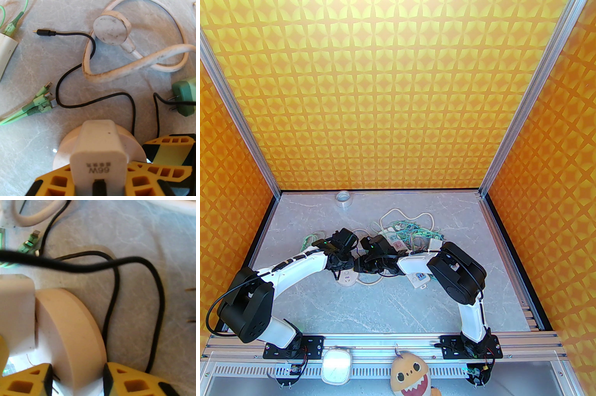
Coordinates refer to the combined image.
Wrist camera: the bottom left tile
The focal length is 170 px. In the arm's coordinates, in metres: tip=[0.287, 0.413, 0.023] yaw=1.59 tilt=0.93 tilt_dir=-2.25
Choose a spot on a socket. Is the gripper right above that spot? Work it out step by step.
Socket: pixel (67, 329)
Where the gripper would land: (76, 363)
Offset right in the picture ≈ 0.000 m
Offset up in the picture ≈ 0.023 m
Picture right, in the arm's axes = (cos(yaw), sin(yaw)) = (cos(1.59), sin(1.59)) = (-0.019, 1.000)
Picture up, in the arm's axes = (-sin(yaw), cos(yaw)) = (-1.000, -0.019)
Move = offset right × picture right + offset up × picture up = 0.000 × (-0.019, 1.000) + 0.023 × (-1.000, -0.019) = (-0.023, 0.000) m
New position = tip + move = (0.287, 0.413) + (-0.023, 0.000) = (0.264, 0.413) m
Length of the move = √((-0.023)² + 0.000²) = 0.023 m
Lined up (within 0.02 m)? 0.023 ≥ 0.02, so no
